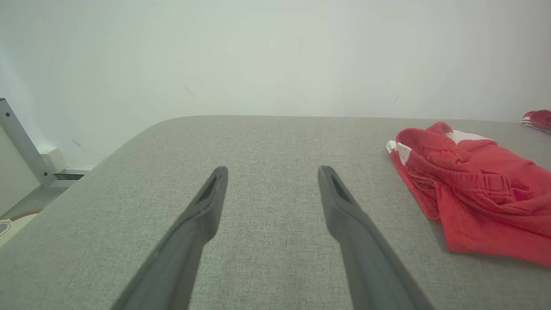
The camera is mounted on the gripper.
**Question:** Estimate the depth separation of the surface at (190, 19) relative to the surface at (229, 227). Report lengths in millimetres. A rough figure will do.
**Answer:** Close to 360 millimeters.

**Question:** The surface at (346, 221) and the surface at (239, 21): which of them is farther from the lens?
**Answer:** The surface at (239, 21) lies farther out.

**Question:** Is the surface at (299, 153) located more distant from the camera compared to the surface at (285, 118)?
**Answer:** no

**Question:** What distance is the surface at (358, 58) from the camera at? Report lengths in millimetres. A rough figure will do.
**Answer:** Roughly 607 millimeters from the viewpoint.

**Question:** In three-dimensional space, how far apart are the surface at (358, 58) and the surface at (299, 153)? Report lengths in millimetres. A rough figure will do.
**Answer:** I get 414 millimeters.

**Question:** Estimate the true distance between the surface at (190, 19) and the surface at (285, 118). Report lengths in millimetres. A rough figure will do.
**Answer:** I get 382 millimeters.

